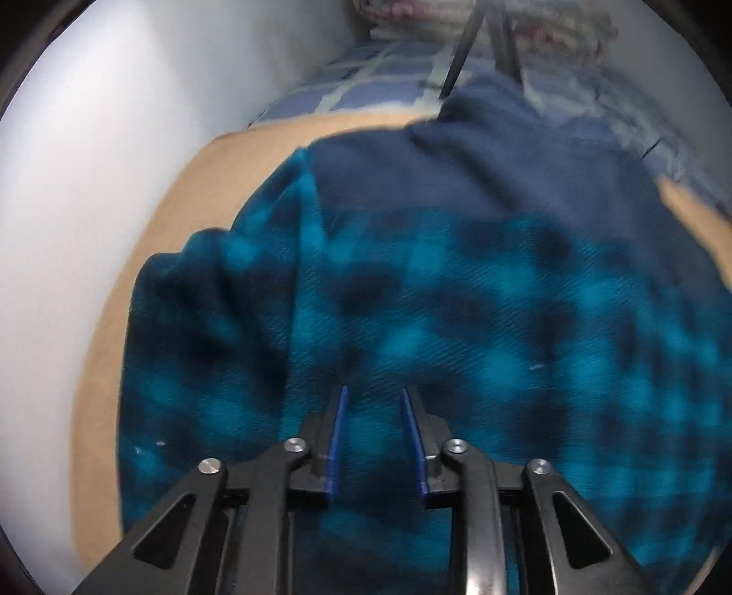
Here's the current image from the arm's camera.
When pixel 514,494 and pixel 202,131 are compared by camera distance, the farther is pixel 202,131.
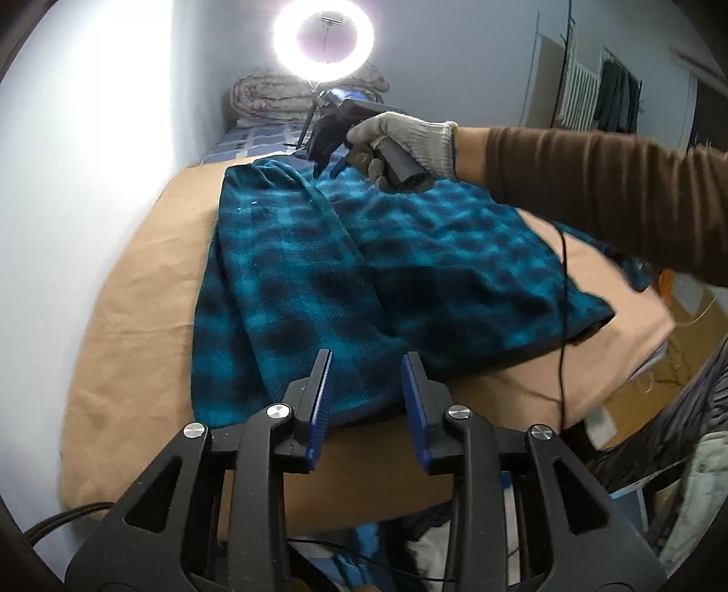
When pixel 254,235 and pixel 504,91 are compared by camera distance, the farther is pixel 504,91.
